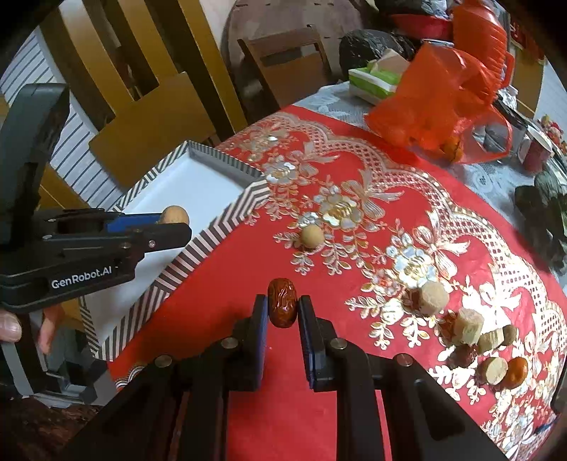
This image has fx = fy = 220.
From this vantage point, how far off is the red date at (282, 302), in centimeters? about 11.5 centimetres
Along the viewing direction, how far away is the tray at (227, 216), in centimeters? about 24.0 centimetres
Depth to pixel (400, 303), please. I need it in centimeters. about 17.8 centimetres
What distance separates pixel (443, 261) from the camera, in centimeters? about 18.4 centimetres
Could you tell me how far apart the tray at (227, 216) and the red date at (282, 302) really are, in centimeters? about 15.2 centimetres
